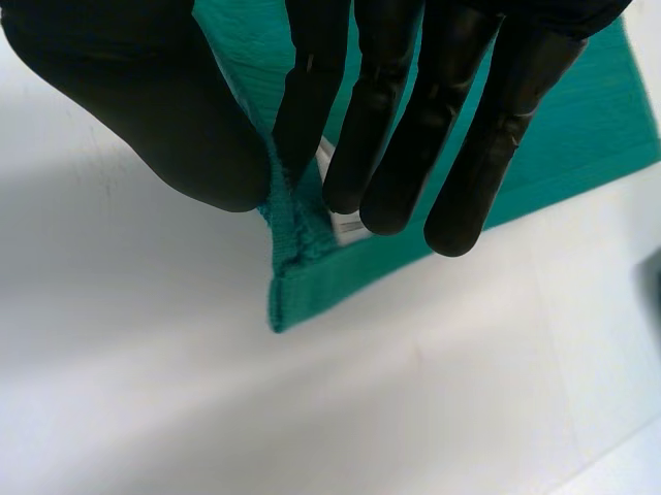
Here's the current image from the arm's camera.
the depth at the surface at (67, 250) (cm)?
It's roughly 19.4 cm from the lens.
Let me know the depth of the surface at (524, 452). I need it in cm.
It's roughly 27.2 cm from the lens.
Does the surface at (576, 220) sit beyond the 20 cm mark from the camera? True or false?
true
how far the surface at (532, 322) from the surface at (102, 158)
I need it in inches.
Just about 11.2 in.
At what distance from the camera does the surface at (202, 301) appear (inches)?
8.3 in, roughly.
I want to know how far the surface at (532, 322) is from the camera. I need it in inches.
Maybe 11.1 in.
